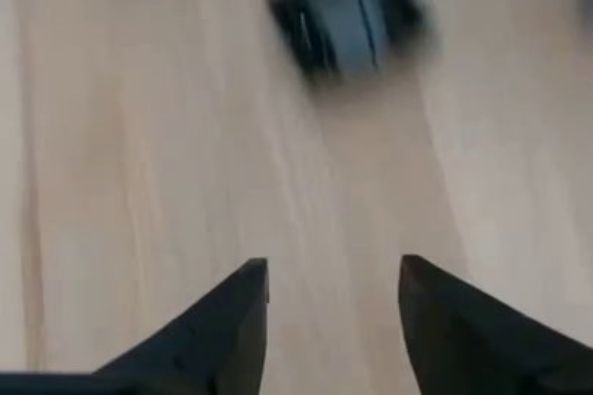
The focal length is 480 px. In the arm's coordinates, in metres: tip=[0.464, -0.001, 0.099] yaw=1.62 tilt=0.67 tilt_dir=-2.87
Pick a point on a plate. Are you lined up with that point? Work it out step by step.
Plate: pixel (349, 17)
Where the gripper would land if it went straight down: (347, 301)
Error right in the image ~ 0.006 m
Error up in the image ~ 0.122 m
Image right, in the arm's axes = (cos(yaw), sin(yaw)) = (cos(1.62), sin(1.62)) = (-0.049, 0.999)
Image up, in the arm's axes = (-sin(yaw), cos(yaw)) = (-0.999, -0.049)
Move = error right * image right + error up * image up = 0.006 * (-0.049, 0.999) + 0.122 * (-0.999, -0.049) = (-0.122, 0.000) m
Goal = tip + move = (0.464, -0.001) + (-0.122, 0.000) = (0.342, -0.001) m
Length of the move = sqrt((-0.122)**2 + 0.000**2) = 0.122 m
Lined up (within 0.02 m)? 0.122 >= 0.02, so no
